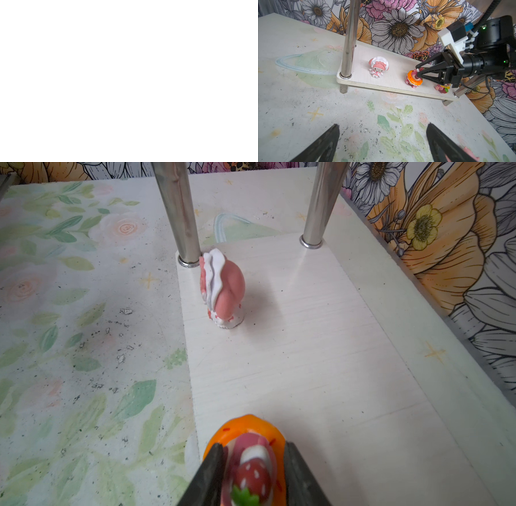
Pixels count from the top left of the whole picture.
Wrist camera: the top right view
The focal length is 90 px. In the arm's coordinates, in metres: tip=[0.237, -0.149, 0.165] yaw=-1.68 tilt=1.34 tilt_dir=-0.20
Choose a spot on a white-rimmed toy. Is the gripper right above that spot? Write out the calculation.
White-rimmed toy: pixel (378, 67)
Going straight down, the gripper lands at: (354, 161)
Offset right in the image ≈ 0.007 m
Offset up in the image ≈ 0.169 m
Image right, in the arm's axes = (cos(yaw), sin(yaw)) = (cos(-1.68), sin(-1.68)) = (-0.109, -0.994)
Image up, in the arm's axes = (-sin(yaw), cos(yaw)) = (0.994, -0.109)
Move = offset right · image right + offset up · image up = 0.007 · (-0.109, -0.994) + 0.169 · (0.994, -0.109) = (0.167, -0.025) m
Target = tip + move = (0.237, -0.149) + (0.167, -0.025) = (0.404, -0.174) m
Length of the move = √(0.167² + (-0.025)²) = 0.169 m
Lined up (within 0.02 m)? 0.169 ≥ 0.02, so no
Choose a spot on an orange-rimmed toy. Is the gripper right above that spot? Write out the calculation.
Orange-rimmed toy: pixel (412, 78)
Going straight down, the gripper lands at: (354, 161)
Offset right in the image ≈ 0.128 m
Offset up in the image ≈ 0.184 m
Image right, in the arm's axes = (cos(yaw), sin(yaw)) = (cos(-1.68), sin(-1.68)) = (-0.109, -0.994)
Image up, in the arm's axes = (-sin(yaw), cos(yaw)) = (0.994, -0.109)
Move = offset right · image right + offset up · image up = 0.128 · (-0.109, -0.994) + 0.184 · (0.994, -0.109) = (0.169, -0.147) m
Target = tip + move = (0.237, -0.149) + (0.169, -0.147) = (0.406, -0.296) m
Length of the move = √(0.169² + (-0.147)²) = 0.224 m
Lined up (within 0.02 m)? 0.224 ≥ 0.02, so no
